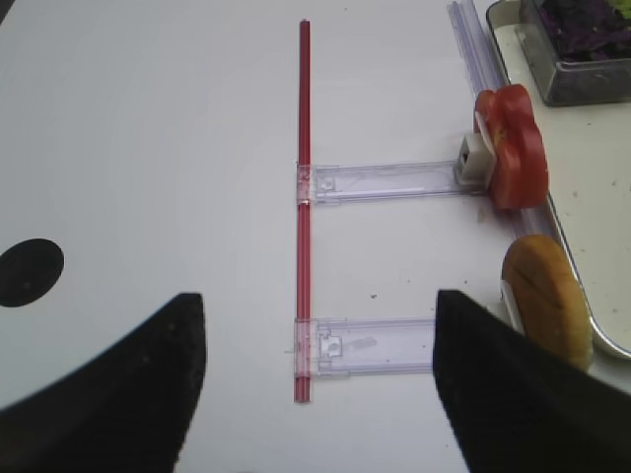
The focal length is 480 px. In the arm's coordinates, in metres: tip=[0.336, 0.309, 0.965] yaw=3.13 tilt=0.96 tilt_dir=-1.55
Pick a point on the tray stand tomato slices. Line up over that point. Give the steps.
Tray stand tomato slices: pixel (515, 159)
Spot straight below the gripper: (331, 448)
Offset right in the picture: about 0.130 m
Offset up in the picture: about 0.170 m
Picture right, in the arm's axes = (cos(yaw), sin(yaw)) = (cos(3.13), sin(3.13)) = (-1.000, 0.012)
Picture up, in the arm's axes = (-sin(yaw), cos(yaw)) = (-0.012, -1.000)
Move = offset right * picture right + offset up * picture up = 0.130 * (-1.000, 0.012) + 0.170 * (-0.012, -1.000) = (-0.132, -0.168) m
Target = tip + move = (0.336, 0.309) + (-0.132, -0.168) = (0.204, 0.141) m
Distance to move = sqrt((-0.132)^2 + (-0.168)^2) = 0.214 m
Lined up before the move (within 0.02 m)? 0.214 >= 0.02, so no
